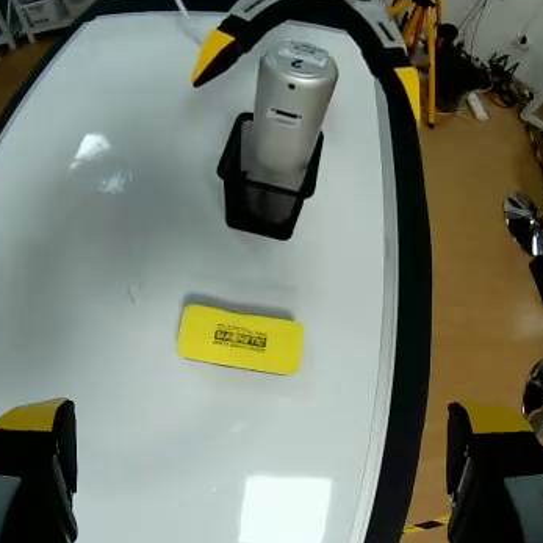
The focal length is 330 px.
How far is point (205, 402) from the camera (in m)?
0.287
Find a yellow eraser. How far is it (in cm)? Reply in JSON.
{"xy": [216, 335], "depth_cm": 28.3}
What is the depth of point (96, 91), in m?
0.406
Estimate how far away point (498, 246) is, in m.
1.294
